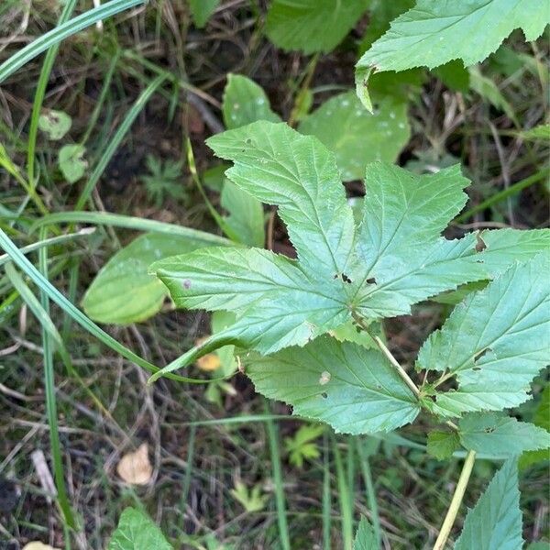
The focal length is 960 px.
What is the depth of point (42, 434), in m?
0.539
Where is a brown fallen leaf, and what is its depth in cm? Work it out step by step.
Position in the image: (136, 467)
Edge pixels: (128, 482), (146, 443)
Size in the image = √((146 - 128)² + (482 - 443)²) = 43 px
Physical size ≈ 2.5 cm
Depth = focal length × physical size / size in the image = 960 × 2.5 / 43 = 55.8 cm
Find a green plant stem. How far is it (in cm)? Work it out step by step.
Position in the image: (388, 356)
Edge pixels: (354, 313), (419, 396)
Size in the image = √((419 - 354)² + (396 - 313)²) = 105 px
Physical size ≈ 4.3 cm
Depth = focal length × physical size / size in the image = 960 × 4.3 / 105 = 39.3 cm
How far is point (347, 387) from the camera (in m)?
0.386
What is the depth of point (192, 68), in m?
0.555
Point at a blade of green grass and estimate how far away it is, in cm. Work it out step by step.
Position in the image: (48, 392)
Edge pixels: (11, 264), (73, 528)
Size in the image = √((73 - 11)² + (528 - 264)²) = 271 px
Physical size ≈ 13.2 cm
Depth = focal length × physical size / size in the image = 960 × 13.2 / 271 = 46.8 cm
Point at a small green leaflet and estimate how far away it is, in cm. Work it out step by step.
Position in the image: (335, 386)
Edge pixels: (246, 360), (418, 408)
Size in the image = √((418 - 246)² + (408 - 360)²) = 179 px
Physical size ≈ 7.2 cm
Depth = focal length × physical size / size in the image = 960 × 7.2 / 179 = 38.6 cm
